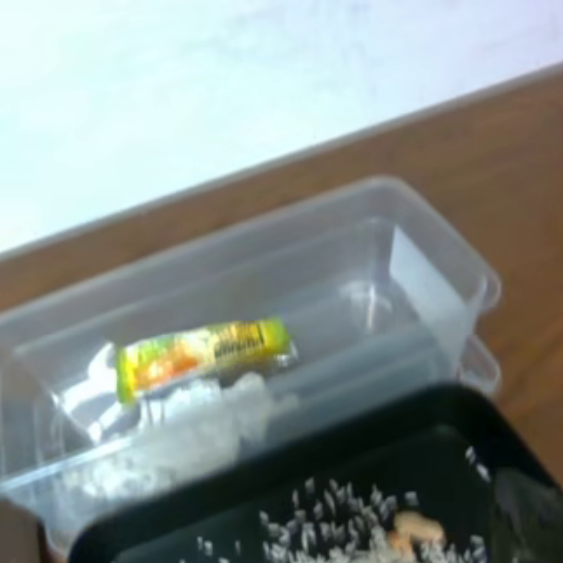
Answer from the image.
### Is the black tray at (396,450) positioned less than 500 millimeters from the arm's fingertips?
yes

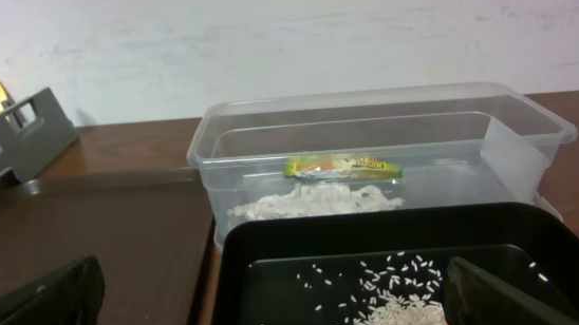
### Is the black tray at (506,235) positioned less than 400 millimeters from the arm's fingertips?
yes

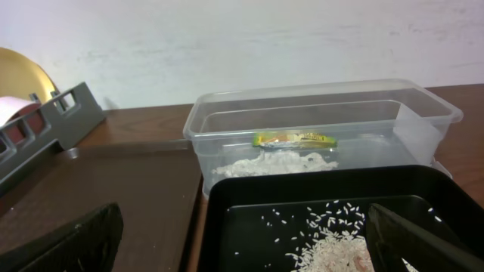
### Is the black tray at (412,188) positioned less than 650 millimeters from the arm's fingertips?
yes

